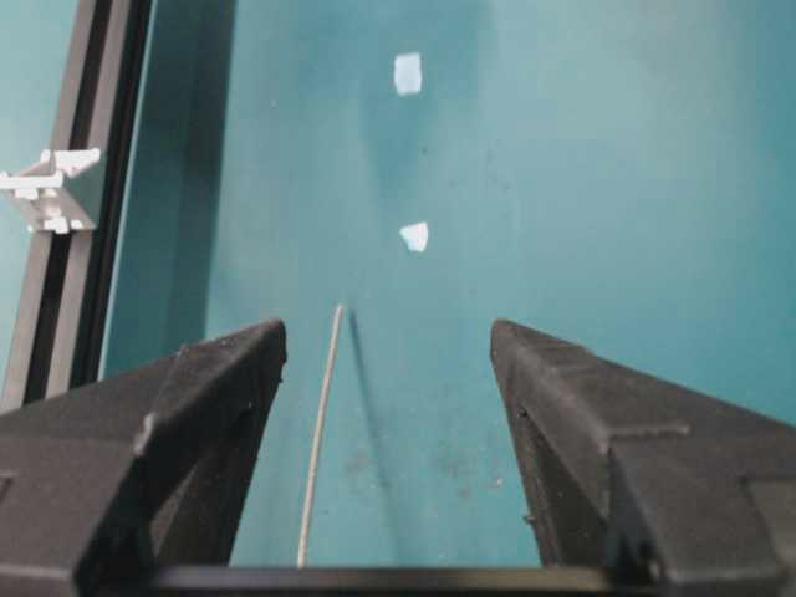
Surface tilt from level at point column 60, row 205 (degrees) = 86
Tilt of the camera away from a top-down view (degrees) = 23
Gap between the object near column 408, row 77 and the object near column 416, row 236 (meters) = 0.057
